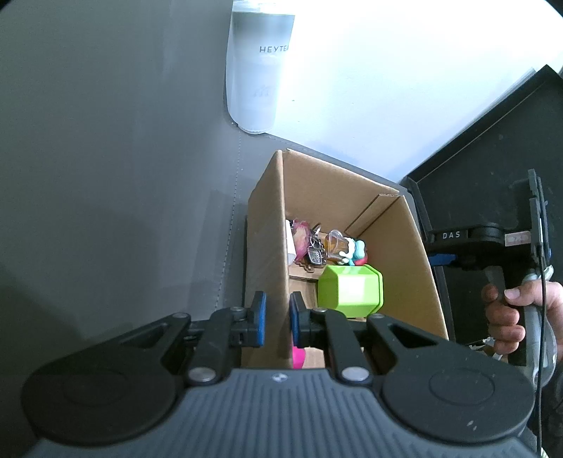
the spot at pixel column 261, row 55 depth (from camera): 20.9 cm
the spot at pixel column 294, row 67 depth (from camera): 26.3 cm
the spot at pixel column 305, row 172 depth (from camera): 19.0 cm
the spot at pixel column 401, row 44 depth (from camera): 22.7 cm
